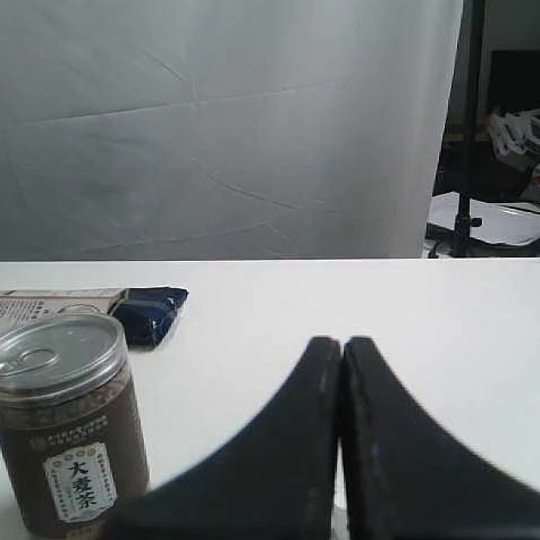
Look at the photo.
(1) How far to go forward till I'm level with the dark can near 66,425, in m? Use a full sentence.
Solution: Along where the gripper points, the separation between its tips and the dark can near 66,425 is 0.139 m.
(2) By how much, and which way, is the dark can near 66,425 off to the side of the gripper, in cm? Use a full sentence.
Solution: The side-to-side move that centers the gripper on the dark can near 66,425 is 13.6 cm left.
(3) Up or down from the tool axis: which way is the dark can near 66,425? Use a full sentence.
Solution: For pointing at the dark can near 66,425, the required vertical shift in the gripper frame is down.
